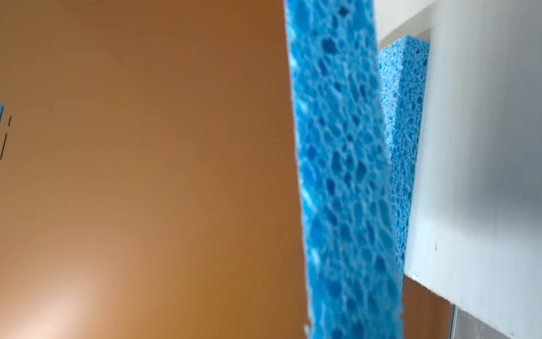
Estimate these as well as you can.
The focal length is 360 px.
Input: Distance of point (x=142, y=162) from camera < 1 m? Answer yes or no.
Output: yes
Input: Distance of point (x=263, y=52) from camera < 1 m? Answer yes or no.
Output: yes
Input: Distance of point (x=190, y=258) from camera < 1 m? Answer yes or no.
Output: yes
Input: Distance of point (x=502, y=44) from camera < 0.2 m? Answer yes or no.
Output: yes
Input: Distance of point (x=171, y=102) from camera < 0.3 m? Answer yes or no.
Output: no
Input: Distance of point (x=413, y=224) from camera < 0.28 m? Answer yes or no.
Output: yes
